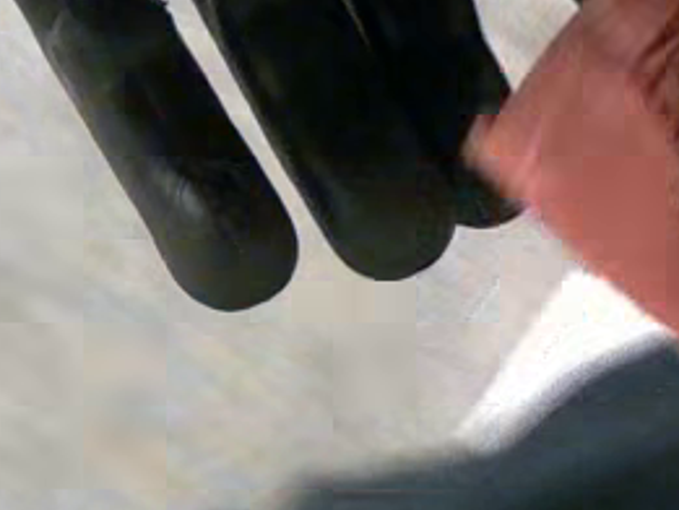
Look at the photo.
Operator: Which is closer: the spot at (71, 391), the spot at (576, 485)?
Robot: spot at (576, 485)
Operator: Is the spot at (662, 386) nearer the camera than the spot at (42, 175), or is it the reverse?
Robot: spot at (662, 386)
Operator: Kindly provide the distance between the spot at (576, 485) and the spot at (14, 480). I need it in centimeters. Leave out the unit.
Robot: 38
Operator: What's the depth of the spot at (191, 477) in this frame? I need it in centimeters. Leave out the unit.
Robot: 57
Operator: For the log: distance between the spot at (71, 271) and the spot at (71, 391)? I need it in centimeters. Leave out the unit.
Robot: 6
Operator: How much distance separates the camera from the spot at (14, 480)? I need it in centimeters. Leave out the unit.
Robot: 55
